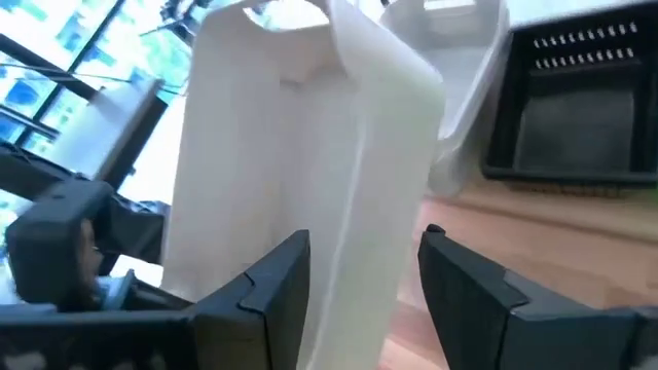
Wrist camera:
<question>Compared to the surface at (451, 176), how much farther from the lens is the surface at (445, 57)? Use meters. No need to be exact. Digits only.</question>
<answer>0.07</answer>
<question>Give me the depth of the surface at (547, 140). Use meters. No need to be exact. Digits only.</question>
<answer>0.37</answer>
<question>Work out whether the surface at (565, 194) or the surface at (417, 27) is the more distant one.</question>
<answer>surface at (417, 27)</answer>
<question>Estimate depth: the surface at (51, 47). Use meters. No need to be exact. Digits only.</question>
<answer>2.65</answer>
<question>Please report the distance between the lens and the surface at (508, 331). Use meters. No need to be exact. Digits only.</question>
<answer>0.06</answer>
<question>How far do you reckon the surface at (51, 47) is from the surface at (565, 194)? Use meters. No need to be exact. Digits only.</question>
<answer>3.58</answer>
